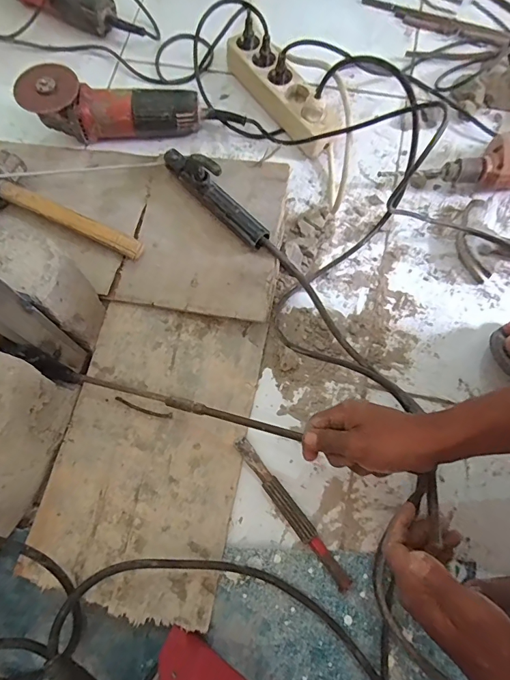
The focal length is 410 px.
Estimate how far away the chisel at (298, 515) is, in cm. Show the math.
Edge pixels: (238, 441), (348, 589)
True span ≈ 22.5 cm
Apparent span = √((348 - 238)² + (589 - 441)²) = 184 px
Distance from the camera = focal length × true span / apparent span = 410 × 22.5 / 184 = 50.1 cm
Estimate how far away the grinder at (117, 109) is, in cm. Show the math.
Edge pixels: (12, 93), (198, 129)
True span ≈ 29.4 cm
Apparent span = √((198 - 12)² + (129 - 93)²) = 189 px
Distance from the camera = focal length × true span / apparent span = 410 × 29.4 / 189 = 63.8 cm
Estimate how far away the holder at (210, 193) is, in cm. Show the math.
Edge pixels: (171, 148), (262, 245)
True span ≈ 18.3 cm
Apparent span = √((262 - 171)² + (245 - 148)²) = 133 px
Distance from the camera = focal length × true span / apparent span = 410 × 18.3 / 133 = 56.4 cm
